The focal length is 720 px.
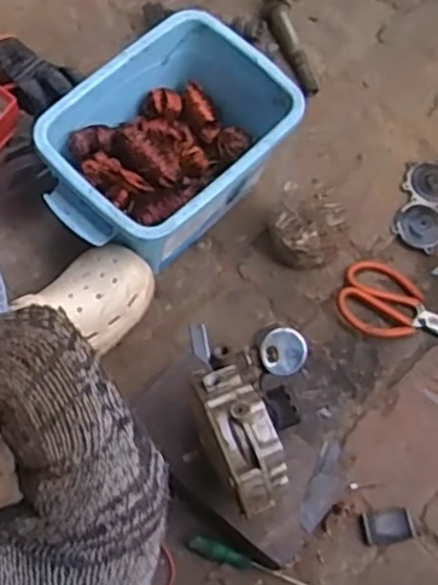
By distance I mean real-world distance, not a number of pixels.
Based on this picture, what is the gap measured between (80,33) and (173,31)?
237mm

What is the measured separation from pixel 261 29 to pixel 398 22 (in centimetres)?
19.9

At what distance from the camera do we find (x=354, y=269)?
35.09 inches

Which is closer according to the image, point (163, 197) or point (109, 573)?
point (109, 573)

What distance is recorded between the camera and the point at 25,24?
102.8 centimetres

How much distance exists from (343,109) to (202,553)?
0.597 metres

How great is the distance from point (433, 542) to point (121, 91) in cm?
60.3

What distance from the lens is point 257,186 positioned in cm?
91.8

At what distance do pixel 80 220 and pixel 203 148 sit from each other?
20.1 cm

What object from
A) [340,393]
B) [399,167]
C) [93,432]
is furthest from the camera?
[399,167]

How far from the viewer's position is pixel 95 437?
0.555 feet

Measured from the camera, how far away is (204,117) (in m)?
0.898

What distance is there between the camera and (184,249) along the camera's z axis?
888 millimetres

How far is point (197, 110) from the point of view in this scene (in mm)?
896

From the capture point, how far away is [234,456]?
0.615 m

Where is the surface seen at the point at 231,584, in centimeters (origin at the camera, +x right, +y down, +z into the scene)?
(1.3, 30.9, 74.6)

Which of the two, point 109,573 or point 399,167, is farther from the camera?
point 399,167

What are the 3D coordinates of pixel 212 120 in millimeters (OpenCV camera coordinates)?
(-8, -208, 900)

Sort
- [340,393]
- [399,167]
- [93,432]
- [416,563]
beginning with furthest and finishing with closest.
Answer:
[399,167] → [340,393] → [416,563] → [93,432]

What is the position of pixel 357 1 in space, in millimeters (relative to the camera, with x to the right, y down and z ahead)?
(194, -408, 1077)

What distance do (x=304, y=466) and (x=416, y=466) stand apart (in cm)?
16.7

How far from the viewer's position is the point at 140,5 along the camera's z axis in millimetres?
1039

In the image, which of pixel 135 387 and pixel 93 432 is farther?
pixel 135 387
